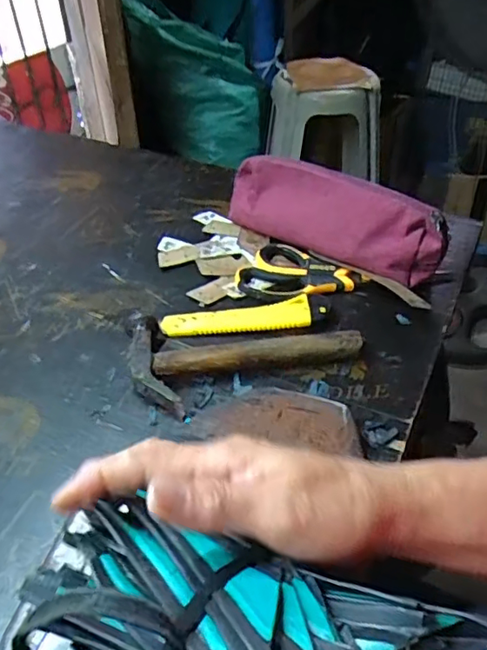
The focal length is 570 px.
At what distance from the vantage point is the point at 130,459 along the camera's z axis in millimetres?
265

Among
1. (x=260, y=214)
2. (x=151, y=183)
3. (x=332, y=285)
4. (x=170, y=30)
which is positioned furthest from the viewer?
(x=170, y=30)

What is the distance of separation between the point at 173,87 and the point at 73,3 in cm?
58.4

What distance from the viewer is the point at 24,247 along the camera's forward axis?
2.021 feet

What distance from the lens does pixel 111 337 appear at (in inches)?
19.99

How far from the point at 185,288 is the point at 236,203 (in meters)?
0.14

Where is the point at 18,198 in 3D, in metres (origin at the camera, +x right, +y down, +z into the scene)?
(-0.275, -0.155, 0.702)

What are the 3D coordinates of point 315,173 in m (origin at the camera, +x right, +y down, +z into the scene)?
(0.070, -0.148, 0.560)

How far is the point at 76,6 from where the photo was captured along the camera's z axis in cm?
205.2

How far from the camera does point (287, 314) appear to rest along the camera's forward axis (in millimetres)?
498

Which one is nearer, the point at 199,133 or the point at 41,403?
the point at 41,403

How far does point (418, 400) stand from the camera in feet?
1.43

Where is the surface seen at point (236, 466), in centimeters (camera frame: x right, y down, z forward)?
(-0.3, 6.4, 26.2)

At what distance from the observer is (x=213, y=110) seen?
5.865ft

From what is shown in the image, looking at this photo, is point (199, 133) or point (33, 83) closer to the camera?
point (199, 133)

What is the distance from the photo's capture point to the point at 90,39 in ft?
6.84

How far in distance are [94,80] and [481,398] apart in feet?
5.88

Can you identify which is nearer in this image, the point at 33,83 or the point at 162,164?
the point at 162,164

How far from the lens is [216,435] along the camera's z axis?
1.305 feet

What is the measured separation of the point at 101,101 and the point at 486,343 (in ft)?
5.45

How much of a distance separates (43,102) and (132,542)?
2.21 metres

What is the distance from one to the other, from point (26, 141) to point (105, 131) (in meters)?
1.57

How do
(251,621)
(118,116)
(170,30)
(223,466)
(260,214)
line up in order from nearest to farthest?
1. (251,621)
2. (223,466)
3. (260,214)
4. (118,116)
5. (170,30)
